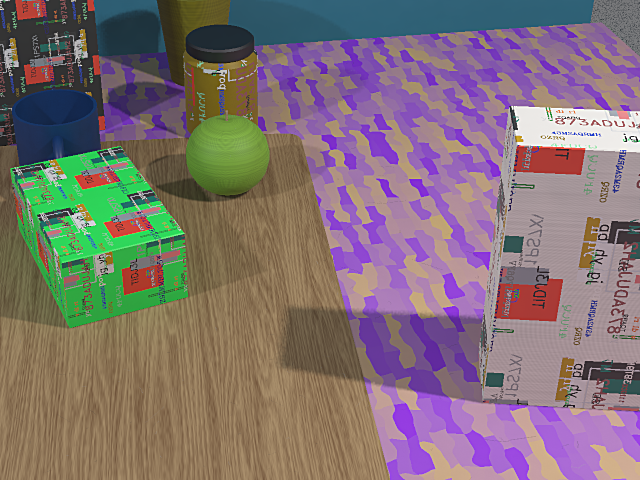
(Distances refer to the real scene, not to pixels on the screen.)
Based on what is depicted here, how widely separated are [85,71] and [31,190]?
0.238 m

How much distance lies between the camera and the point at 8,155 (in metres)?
1.174

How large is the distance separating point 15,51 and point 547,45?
679 mm

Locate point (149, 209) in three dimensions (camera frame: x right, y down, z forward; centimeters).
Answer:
(-14.6, -2.6, 96.3)

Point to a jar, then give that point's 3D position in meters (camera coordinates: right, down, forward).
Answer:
(220,74), at (-0.102, -0.170, 1.153)

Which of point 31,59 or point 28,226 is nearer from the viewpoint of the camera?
point 28,226

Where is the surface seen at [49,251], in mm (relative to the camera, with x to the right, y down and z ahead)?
(-224, 10, 932)

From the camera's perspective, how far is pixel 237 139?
1070 mm

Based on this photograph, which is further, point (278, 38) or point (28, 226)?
point (278, 38)

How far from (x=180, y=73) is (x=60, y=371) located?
525mm

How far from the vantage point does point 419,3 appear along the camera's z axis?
4.942ft

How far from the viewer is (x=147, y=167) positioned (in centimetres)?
115.9

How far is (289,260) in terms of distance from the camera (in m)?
1.021

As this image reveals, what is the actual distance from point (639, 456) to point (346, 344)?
0.803 feet

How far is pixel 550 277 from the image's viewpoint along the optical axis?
0.796 metres

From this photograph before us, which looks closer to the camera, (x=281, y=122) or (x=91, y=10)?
(x=91, y=10)

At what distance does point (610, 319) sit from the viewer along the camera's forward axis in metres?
0.813

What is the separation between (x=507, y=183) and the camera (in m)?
0.779
